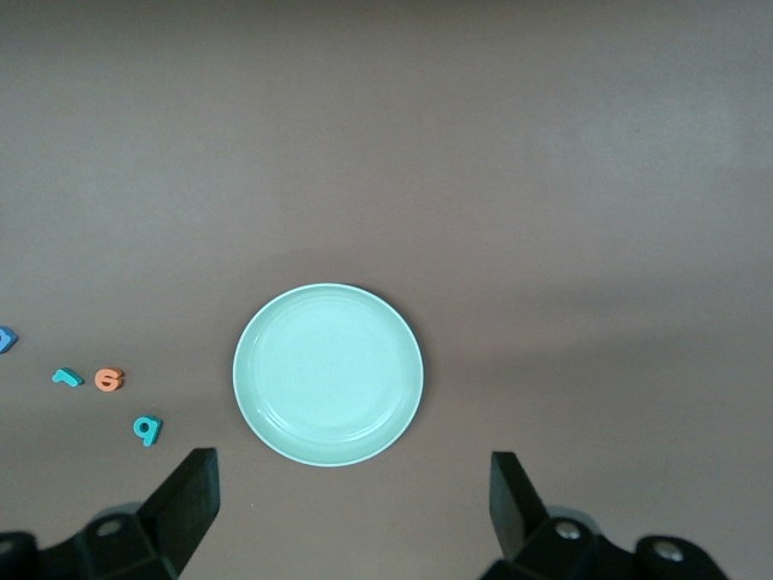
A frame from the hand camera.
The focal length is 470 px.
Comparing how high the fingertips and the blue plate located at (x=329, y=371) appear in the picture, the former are lower.
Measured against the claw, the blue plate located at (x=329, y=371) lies left.
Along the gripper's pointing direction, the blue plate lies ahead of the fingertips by 33.8 cm.
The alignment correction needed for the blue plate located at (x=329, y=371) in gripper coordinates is 5.1 cm left and 6.6 cm down.
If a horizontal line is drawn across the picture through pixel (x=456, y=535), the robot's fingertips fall above it.
